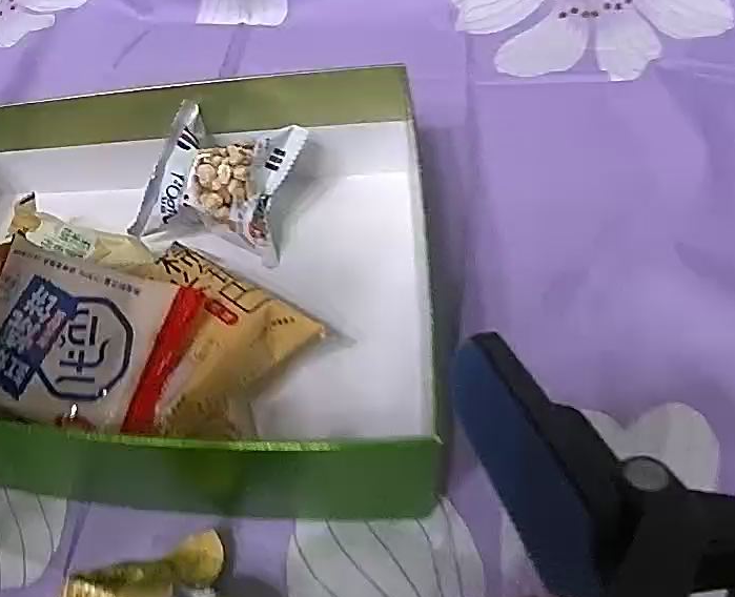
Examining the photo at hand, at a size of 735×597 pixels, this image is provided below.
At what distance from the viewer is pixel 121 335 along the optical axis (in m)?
0.222

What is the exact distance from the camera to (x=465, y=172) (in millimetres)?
356

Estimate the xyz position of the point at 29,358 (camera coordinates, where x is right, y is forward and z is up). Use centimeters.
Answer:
(-12.4, 21.9, -2.7)

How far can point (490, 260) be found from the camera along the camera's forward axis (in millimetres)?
314

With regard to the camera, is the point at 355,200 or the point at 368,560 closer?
the point at 368,560

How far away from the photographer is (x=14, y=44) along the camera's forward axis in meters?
0.480

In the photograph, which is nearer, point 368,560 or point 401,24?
point 368,560

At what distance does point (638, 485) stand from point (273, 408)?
0.206 metres

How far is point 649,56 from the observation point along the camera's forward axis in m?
0.404

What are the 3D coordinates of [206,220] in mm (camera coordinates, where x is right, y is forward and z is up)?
(-79, 311, 38)

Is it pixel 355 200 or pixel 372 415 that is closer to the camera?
pixel 372 415

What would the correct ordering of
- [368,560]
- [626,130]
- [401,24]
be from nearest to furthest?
[368,560], [626,130], [401,24]

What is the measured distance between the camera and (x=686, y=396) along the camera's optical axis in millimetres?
255

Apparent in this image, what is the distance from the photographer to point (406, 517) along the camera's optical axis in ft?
0.773

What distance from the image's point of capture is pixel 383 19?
48.5cm

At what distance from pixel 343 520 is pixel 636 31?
39.2 cm

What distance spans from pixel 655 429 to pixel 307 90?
23.1 centimetres

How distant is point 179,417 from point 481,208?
19.1 centimetres

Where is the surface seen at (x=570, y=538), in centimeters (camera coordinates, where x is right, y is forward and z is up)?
(2.9, 8.1, -3.3)

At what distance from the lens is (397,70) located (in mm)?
306

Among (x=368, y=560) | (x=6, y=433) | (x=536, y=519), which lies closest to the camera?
(x=536, y=519)

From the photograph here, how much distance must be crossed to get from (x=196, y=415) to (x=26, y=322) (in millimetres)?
75
